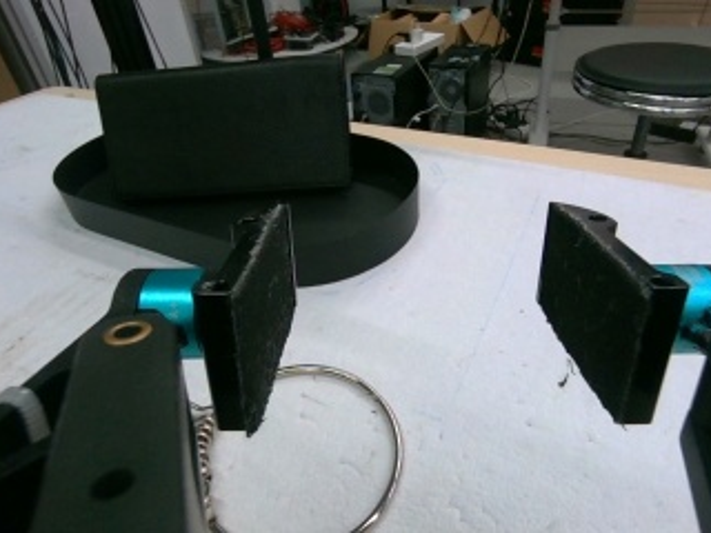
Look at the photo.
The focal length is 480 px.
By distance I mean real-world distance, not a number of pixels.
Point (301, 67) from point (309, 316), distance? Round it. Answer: 19 centimetres
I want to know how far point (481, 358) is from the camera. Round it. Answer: 23 centimetres
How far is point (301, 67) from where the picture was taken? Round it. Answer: 35 centimetres
